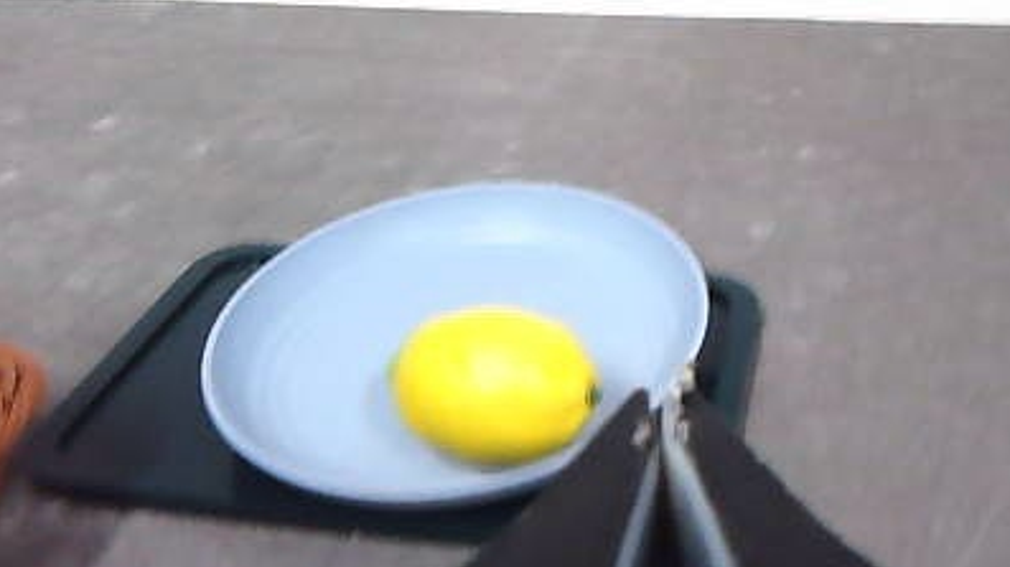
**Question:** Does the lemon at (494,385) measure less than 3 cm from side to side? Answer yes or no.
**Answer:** No

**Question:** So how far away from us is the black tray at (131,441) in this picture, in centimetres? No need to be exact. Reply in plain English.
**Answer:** The camera is separated from the black tray at (131,441) by 44 cm.

